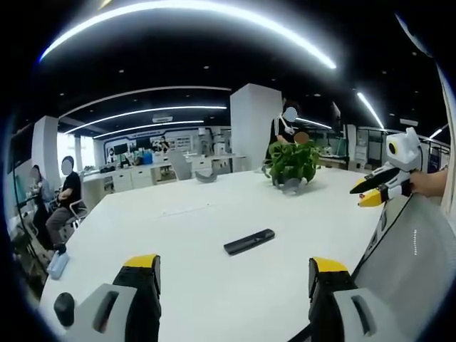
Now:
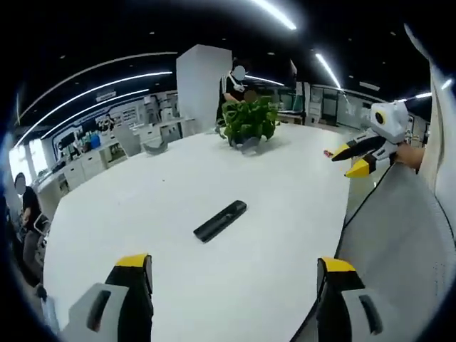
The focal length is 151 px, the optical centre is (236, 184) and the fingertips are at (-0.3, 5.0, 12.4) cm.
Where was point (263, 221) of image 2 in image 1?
[286, 248]
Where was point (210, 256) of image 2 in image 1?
[233, 268]
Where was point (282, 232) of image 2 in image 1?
[300, 259]
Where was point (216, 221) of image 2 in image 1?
[245, 241]
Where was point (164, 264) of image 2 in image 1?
[189, 269]
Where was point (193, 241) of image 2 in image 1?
[220, 254]
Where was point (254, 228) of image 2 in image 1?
[277, 252]
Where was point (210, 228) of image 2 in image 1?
[239, 245]
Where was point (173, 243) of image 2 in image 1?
[203, 252]
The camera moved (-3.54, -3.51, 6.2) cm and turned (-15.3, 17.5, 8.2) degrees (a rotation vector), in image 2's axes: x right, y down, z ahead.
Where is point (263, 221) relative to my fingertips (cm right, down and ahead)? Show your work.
In image 1: (286, 248)
Lens distortion: too large to triangulate
Estimated depth ≈ 34.6 cm
Right of the camera ≈ 6.4 cm
Down from the camera ≈ 8.9 cm
From the fingertips = (right, down, depth) - fingertips = (6.4, 8.9, 34.6) - (-0.3, 5.0, 12.4) = (6.7, 3.9, 22.2) cm
Between the fingers? no
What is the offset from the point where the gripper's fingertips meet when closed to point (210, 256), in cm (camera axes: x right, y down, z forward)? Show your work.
In image 1: (233, 268)
Lens distortion: significant, but it mostly cancels in the depth
Corrected for the turn = (233, 268) rotated by (15.3, -17.5, -8.2) degrees = (197, 226)
Shift in y = 226 - 256 = -30 px
Pixels from centre = 226 - 184 = 42 px
Depth = (focal length × move down - pixels from centre × move ahead) / shift = (151 × (-3.51) - 42 × 6.2) / (-30) = (-530.01 - 260.4) / (-30) = -790.41 / (-30) = 26.3 cm
Right of the camera ≈ -4.9 cm
Down from the camera ≈ 13.7 cm
From the fingertips = (right, down, depth) - fingertips = (-4.9, 13.7, 26.3) - (-0.3, 5.0, 12.4) = (-4.6, 8.7, 13.9) cm
Between the fingers? no
